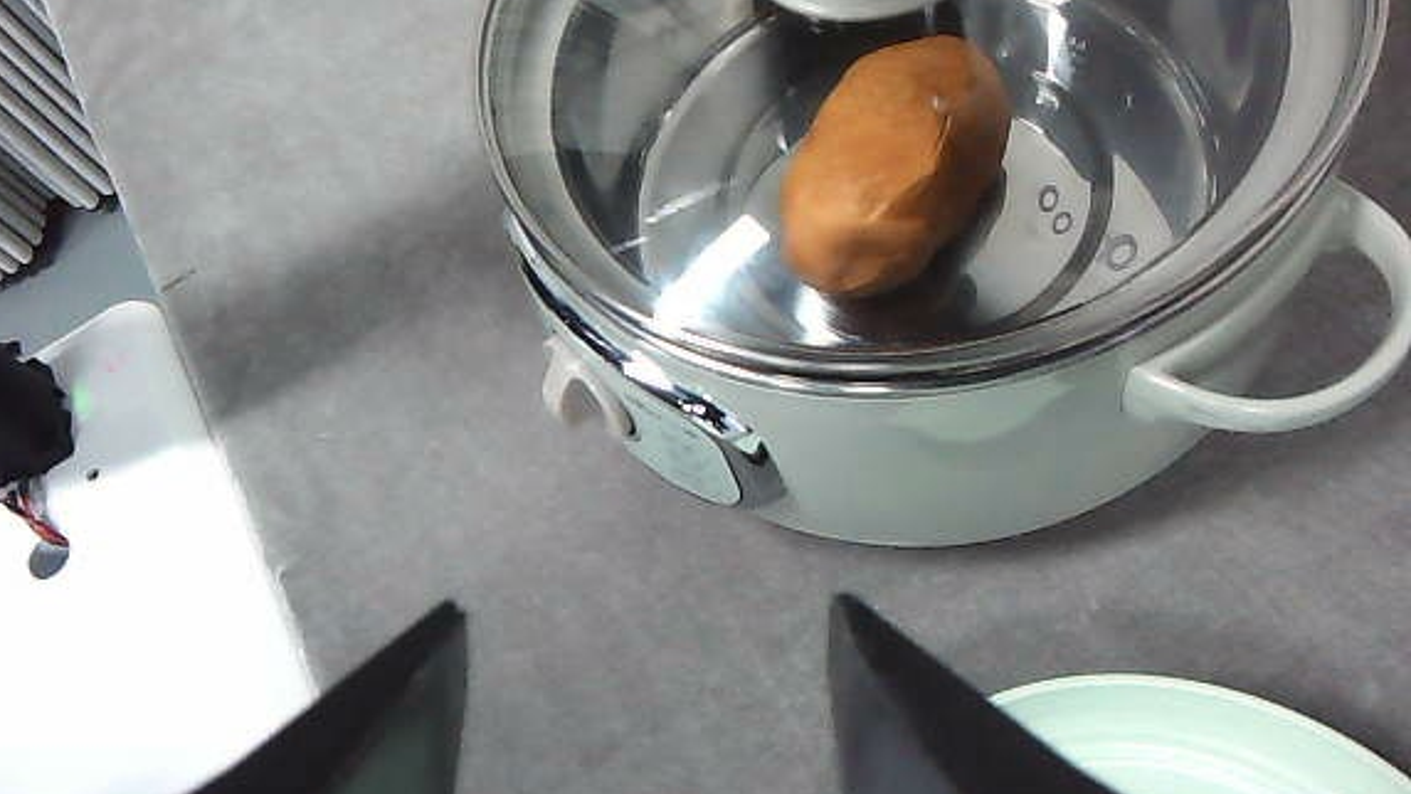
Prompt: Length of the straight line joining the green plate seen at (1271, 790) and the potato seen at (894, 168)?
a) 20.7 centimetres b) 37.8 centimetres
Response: a) 20.7 centimetres

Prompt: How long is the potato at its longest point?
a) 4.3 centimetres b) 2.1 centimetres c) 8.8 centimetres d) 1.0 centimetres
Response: c) 8.8 centimetres

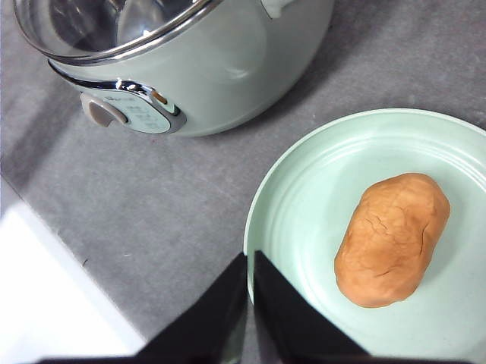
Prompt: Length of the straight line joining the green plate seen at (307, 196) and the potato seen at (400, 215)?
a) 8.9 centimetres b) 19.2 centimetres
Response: a) 8.9 centimetres

